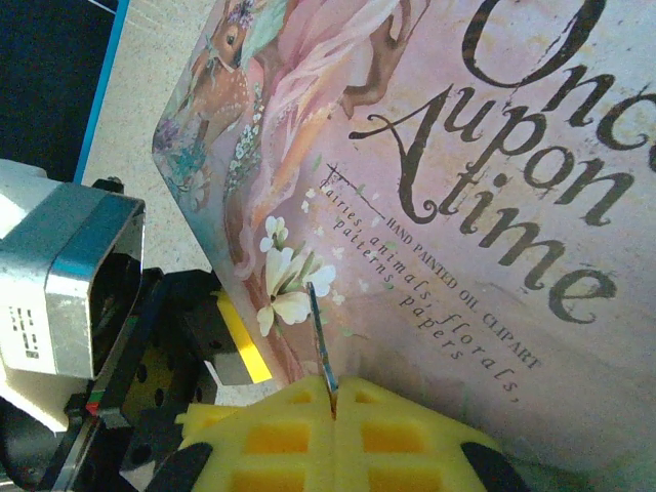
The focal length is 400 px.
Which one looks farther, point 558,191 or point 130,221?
point 130,221

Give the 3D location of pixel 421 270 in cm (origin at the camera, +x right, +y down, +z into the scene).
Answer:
(2.1, 0.5, 9.1)

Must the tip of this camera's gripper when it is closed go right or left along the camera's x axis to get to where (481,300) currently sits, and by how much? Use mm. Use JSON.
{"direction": "right", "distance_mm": 29}

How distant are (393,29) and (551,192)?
0.061 m

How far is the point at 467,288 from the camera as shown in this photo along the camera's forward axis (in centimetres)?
8.3

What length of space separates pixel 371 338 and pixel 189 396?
0.357 ft

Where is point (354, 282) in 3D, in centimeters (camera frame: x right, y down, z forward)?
(0.6, 0.8, 10.3)

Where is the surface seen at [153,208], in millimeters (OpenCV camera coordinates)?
(-168, -40, 380)

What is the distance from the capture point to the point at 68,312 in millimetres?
97

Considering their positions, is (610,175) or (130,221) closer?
(610,175)

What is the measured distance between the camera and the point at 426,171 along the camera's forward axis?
0.307 ft

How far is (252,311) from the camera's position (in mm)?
132

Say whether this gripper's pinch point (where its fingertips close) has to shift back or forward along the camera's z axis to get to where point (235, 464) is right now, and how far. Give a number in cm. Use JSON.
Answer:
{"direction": "back", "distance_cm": 3.4}

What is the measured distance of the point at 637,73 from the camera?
0.225 ft

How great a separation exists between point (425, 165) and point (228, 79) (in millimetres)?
99

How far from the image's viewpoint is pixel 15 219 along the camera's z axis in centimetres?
10.0

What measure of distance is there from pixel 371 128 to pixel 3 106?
24.64 inches

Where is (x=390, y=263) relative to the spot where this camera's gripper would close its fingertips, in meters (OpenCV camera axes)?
(0.013, -0.031, 0.004)

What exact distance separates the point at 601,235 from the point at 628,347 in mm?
19

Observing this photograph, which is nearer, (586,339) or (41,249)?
(586,339)

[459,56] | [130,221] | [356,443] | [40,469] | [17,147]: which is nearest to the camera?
[356,443]

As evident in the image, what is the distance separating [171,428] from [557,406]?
107 millimetres

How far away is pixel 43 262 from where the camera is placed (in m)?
0.092

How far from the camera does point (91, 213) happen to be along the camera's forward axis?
10.8 centimetres

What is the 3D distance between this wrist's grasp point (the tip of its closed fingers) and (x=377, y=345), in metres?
0.016

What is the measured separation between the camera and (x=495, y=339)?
0.078m

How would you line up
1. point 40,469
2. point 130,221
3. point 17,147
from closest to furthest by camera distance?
point 130,221 → point 40,469 → point 17,147
